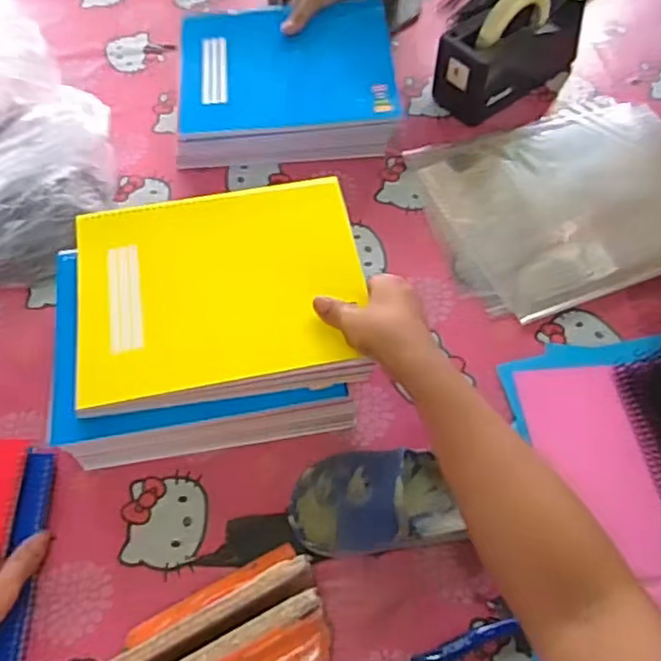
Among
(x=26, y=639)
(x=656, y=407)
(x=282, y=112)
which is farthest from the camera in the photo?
(x=282, y=112)

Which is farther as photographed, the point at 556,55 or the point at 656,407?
the point at 556,55

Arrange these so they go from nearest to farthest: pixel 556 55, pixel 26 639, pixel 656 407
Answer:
pixel 26 639
pixel 656 407
pixel 556 55

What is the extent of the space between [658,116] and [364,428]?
1.864 ft

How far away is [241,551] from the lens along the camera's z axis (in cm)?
53.6

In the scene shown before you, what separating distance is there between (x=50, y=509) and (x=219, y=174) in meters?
0.417

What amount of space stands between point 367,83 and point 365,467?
17.83 inches

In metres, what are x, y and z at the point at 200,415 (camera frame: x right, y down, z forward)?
(-0.112, 0.073, 0.546)

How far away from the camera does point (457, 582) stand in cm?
52.5

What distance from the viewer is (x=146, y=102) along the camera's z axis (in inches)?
32.15

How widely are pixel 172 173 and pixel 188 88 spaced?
0.101m

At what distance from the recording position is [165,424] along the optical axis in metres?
0.541

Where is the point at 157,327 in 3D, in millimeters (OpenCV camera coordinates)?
(-149, -3, 547)

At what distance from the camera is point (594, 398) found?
2.019 ft

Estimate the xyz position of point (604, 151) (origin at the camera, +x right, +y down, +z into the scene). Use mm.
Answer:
(336, -219, 781)

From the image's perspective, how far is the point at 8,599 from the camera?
476mm

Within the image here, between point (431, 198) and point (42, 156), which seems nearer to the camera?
point (42, 156)

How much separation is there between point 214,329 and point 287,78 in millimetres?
362

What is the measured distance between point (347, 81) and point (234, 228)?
26.6 cm

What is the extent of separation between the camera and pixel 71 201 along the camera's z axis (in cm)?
67.5

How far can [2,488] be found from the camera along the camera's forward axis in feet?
1.782

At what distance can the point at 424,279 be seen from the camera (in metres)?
0.679

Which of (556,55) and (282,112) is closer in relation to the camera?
(282,112)
